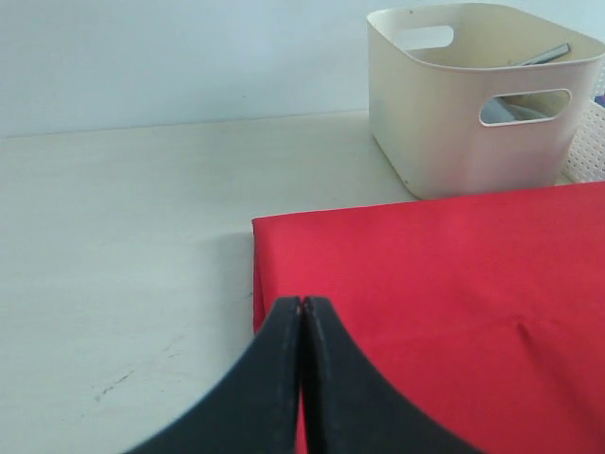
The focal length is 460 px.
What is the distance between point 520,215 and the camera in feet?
1.385

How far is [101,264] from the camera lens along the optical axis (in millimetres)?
419

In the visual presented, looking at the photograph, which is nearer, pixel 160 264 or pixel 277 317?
pixel 277 317

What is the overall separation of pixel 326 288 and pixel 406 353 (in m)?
0.077

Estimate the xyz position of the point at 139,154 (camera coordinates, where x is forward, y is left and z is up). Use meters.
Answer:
(0.592, 0.204, 0.065)

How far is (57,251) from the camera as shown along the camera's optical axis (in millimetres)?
437

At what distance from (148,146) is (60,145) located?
0.123 meters

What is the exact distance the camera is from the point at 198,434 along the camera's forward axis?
61mm

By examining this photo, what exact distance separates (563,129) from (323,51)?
12.71 inches

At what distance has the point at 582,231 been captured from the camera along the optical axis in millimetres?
406

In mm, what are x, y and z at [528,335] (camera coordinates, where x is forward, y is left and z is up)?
(325, -158, -89)

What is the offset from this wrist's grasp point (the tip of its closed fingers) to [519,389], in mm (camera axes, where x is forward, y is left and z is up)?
(173, -135, -82)

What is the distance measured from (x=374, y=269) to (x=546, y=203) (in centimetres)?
18.4

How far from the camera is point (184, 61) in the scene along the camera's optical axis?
0.617m

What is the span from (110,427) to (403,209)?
0.288 m

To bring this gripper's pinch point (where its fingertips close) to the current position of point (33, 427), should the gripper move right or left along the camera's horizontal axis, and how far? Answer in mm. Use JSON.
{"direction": "left", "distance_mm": 167}

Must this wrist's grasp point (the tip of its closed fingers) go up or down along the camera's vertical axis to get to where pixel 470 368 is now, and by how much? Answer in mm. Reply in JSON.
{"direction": "down", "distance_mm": 74}

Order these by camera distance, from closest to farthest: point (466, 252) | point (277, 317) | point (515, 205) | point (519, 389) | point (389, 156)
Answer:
point (277, 317)
point (519, 389)
point (466, 252)
point (515, 205)
point (389, 156)

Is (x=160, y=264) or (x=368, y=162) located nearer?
(x=160, y=264)

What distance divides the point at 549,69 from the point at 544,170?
10.9 cm

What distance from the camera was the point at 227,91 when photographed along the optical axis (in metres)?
0.647

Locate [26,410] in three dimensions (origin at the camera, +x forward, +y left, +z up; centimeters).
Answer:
(30.1, 17.5, -13.1)

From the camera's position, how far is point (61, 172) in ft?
1.842

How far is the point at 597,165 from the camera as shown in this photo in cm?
45.6

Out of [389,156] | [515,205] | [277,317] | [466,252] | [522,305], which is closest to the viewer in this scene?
[277,317]

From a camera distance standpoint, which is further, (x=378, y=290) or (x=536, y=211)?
(x=536, y=211)

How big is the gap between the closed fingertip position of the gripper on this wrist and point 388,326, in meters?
0.231
